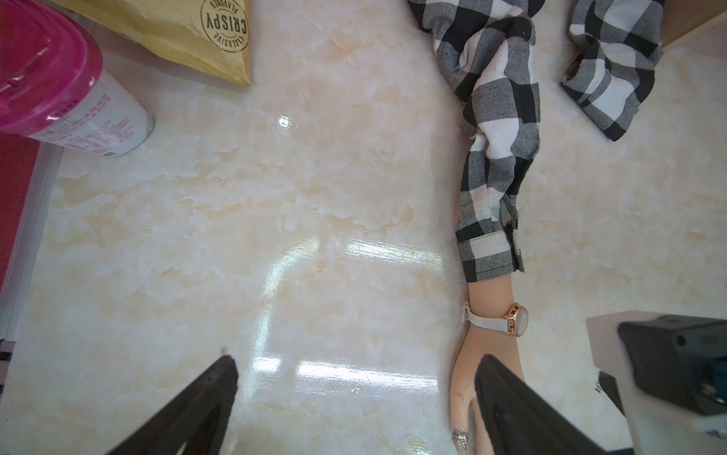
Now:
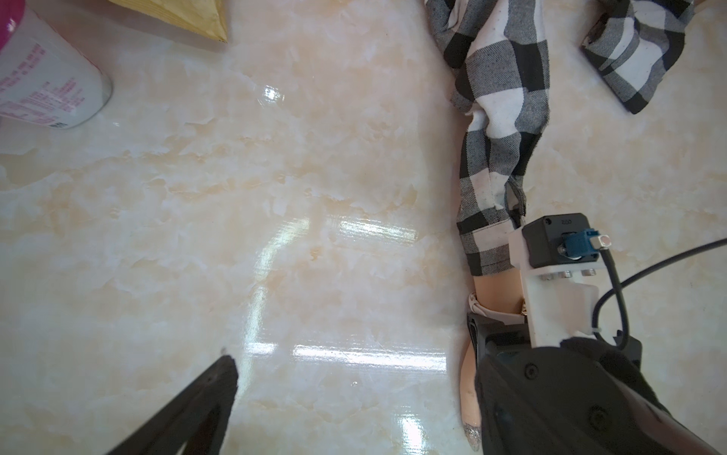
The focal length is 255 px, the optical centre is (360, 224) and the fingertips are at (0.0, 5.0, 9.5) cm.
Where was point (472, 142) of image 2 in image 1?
[473, 161]
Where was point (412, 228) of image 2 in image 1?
[409, 244]
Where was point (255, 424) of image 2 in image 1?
[263, 426]
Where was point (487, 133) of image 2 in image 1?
[486, 154]
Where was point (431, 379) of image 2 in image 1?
[429, 388]
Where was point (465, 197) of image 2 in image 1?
[465, 208]
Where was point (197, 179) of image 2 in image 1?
[219, 199]
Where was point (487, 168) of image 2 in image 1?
[485, 184]
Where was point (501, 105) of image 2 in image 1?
[499, 131]
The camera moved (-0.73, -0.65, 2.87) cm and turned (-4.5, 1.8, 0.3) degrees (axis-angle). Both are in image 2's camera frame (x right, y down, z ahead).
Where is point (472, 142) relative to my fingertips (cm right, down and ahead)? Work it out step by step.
Match in image 1: (473, 161)
Lens distortion: small
Corrected for the turn = (473, 161) rotated by (4.5, -1.8, -0.3) degrees = (466, 140)
Parallax in x = 466 - 472 = -6 px, too small to triangulate
Estimated depth ~ 23.5 cm
Right of the camera ~ 10.3 cm
Down from the camera ~ -7.1 cm
From the fingertips = (right, down, depth) - fingertips = (10.3, -7.1, 23.5) - (0.0, 5.0, 9.5) = (10.3, -12.1, 14.0) cm
Between the fingers? no
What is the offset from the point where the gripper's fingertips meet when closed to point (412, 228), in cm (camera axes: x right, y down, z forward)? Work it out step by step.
Match in image 1: (409, 244)
Lens distortion: small
Corrected for the turn = (409, 244) rotated by (4.5, -1.8, -0.3) degrees = (401, 224)
Parallax in x = 401 - 412 = -11 px
Pixels from centre = 401 - 360 = 41 px
Depth = (focal length * move right - pixels from centre * move ahead) / parallax = (255 * (-0.73) - 41 * 2.87) / (-11) = (-186.15 - 117.67) / (-11) = -303.82 / (-11) = 27.6 cm
Right of the camera = (x - centre x) * depth / focal length = (412 - 360) * 27.6 / 255 = 5.6 cm
Down from the camera = (y - centre y) * depth / focal length = (228 - 224) * 27.6 / 255 = 0.4 cm
From the fingertips = (right, down, depth) - fingertips = (5.6, 0.4, 27.6) - (0.0, 5.0, 9.5) = (5.6, -4.6, 18.1) cm
Between the fingers? no
